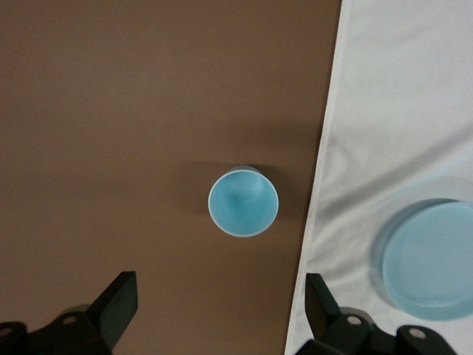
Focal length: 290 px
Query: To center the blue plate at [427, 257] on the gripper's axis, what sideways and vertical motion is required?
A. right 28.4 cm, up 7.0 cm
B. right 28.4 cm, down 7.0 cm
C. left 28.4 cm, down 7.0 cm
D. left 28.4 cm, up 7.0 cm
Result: B.
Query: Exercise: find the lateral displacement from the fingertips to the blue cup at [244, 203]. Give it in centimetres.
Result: Right 1.7 cm
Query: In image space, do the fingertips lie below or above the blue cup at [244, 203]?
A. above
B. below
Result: B.
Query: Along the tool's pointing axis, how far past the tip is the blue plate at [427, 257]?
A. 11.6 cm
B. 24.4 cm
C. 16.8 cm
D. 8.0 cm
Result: B.
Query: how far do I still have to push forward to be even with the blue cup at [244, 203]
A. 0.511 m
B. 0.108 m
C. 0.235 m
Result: C.
